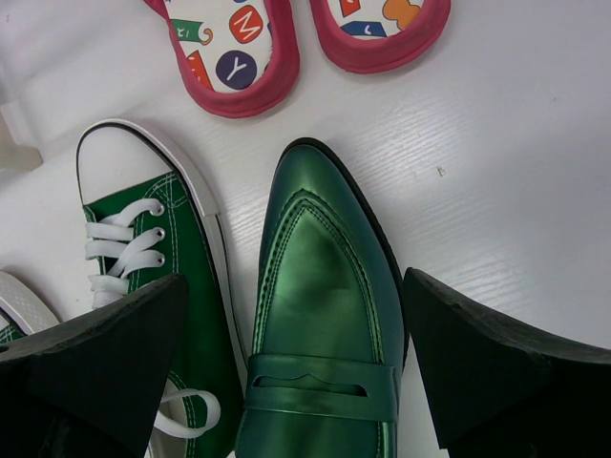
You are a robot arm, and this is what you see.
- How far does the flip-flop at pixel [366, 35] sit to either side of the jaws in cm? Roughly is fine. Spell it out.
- Right four centimetres.
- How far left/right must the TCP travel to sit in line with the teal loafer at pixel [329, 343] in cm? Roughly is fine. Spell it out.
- Right two centimetres.
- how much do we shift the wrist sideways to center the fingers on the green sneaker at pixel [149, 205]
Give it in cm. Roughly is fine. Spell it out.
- Left ten centimetres.
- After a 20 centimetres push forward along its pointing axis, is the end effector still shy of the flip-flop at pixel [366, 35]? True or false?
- False.
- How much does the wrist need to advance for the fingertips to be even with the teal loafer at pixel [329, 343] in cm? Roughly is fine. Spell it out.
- One centimetre.
